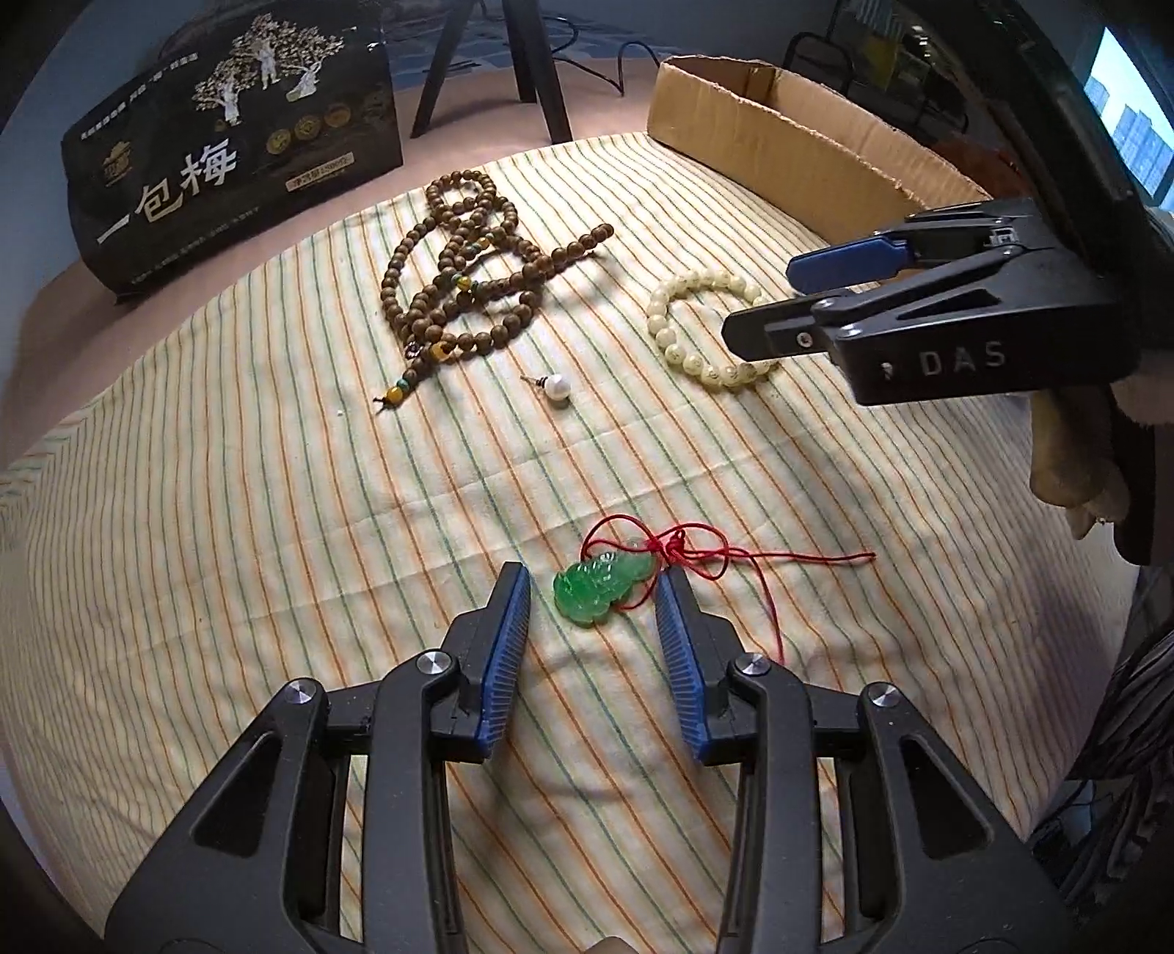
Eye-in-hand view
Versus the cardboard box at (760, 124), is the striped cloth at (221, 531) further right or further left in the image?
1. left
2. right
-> 1. left
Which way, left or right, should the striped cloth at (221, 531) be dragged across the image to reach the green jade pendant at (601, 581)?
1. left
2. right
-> 2. right
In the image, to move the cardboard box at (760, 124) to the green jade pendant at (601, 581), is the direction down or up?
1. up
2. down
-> 2. down
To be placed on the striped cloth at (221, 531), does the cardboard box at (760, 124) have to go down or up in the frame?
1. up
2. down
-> 2. down
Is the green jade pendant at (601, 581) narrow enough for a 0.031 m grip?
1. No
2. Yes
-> 2. Yes
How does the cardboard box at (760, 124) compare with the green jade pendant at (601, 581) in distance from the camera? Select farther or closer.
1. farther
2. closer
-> 1. farther
